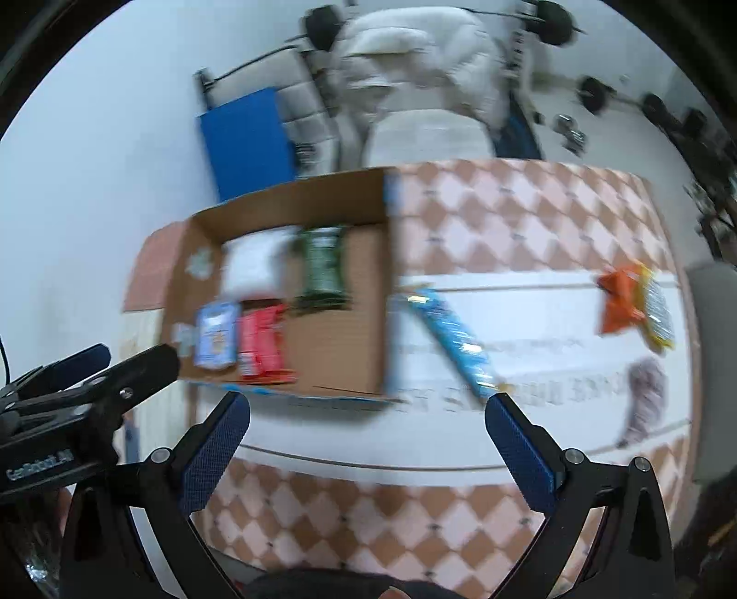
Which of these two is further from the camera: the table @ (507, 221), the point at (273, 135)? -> the point at (273, 135)
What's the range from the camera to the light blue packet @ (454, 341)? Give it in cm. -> 30.3 centimetres
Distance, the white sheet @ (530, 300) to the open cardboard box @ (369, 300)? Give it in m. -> 0.207 metres
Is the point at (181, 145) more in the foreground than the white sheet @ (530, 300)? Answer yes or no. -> no
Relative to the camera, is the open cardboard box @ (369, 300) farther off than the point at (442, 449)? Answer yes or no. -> yes
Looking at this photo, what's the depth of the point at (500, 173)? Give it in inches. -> 14.5 inches
